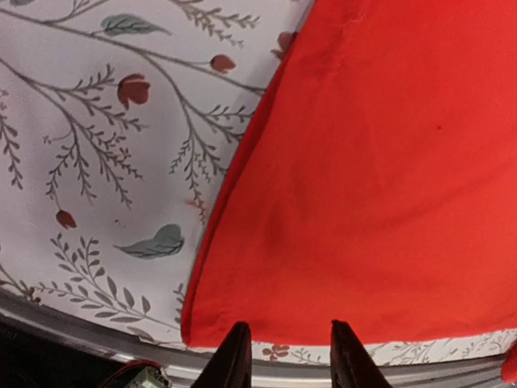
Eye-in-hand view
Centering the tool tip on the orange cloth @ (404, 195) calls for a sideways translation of 5.3 cm right.
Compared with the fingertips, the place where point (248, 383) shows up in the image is lower.
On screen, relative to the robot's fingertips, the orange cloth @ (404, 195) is higher.
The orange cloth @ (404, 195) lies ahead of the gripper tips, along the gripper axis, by 6.1 cm.
